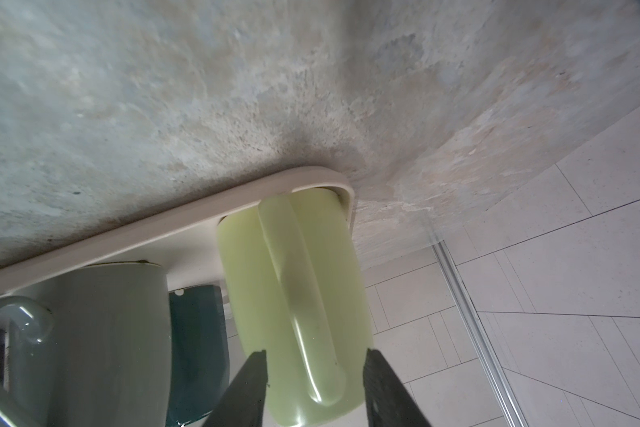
Decreasing the gripper's distance from the handle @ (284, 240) requires a lateral move to the left.
the location of the handle @ (284, 240) relative to the green mug @ (293, 273), in camera left/right, up/down, forward/back: 3 mm to the left, 12 mm up and 1 mm forward
